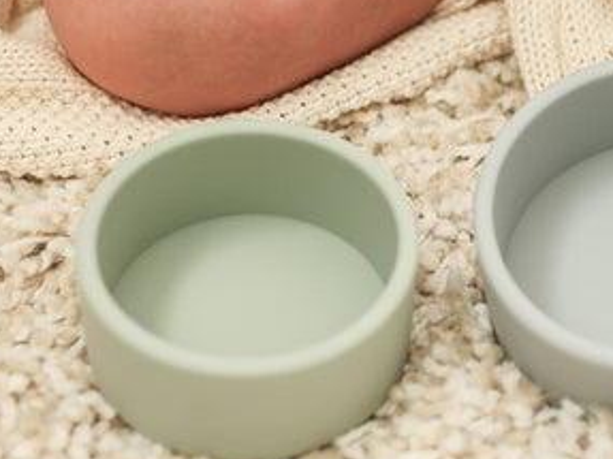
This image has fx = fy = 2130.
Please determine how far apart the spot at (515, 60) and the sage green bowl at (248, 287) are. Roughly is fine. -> 115 mm
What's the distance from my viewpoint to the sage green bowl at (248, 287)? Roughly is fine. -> 532 mm
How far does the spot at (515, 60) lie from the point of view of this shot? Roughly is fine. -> 606 mm
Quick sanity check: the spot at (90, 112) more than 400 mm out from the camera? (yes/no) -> Yes
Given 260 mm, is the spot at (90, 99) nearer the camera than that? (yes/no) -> No
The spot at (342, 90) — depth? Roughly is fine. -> 591 mm
